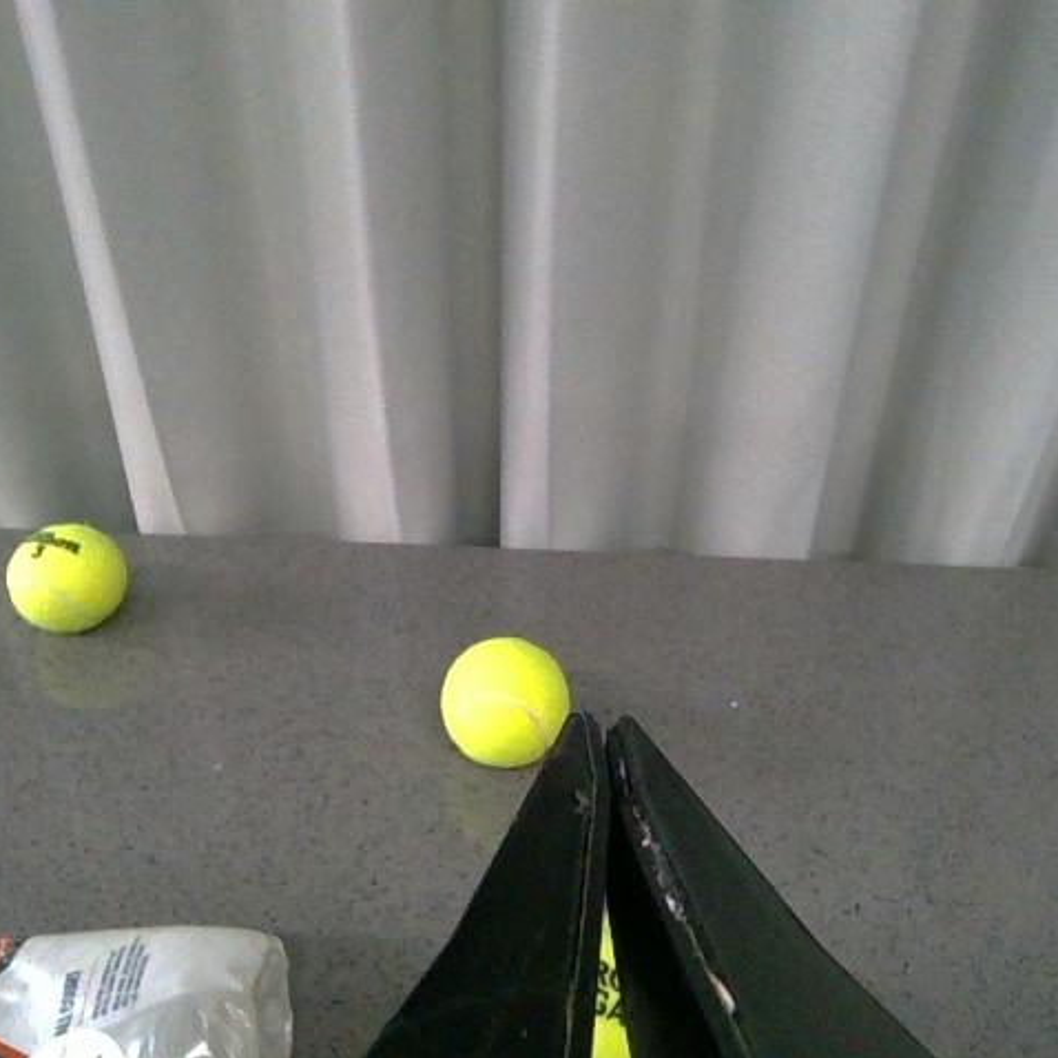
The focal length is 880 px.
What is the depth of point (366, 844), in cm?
42.6
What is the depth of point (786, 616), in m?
0.592
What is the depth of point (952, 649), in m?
0.565
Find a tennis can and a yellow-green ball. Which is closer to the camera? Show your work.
Tennis can: at (69, 992), depth ≈ 29.4 cm
Yellow-green ball: at (507, 700), depth ≈ 43.7 cm
Depths: 29.4 < 43.7
Closer to the camera: tennis can
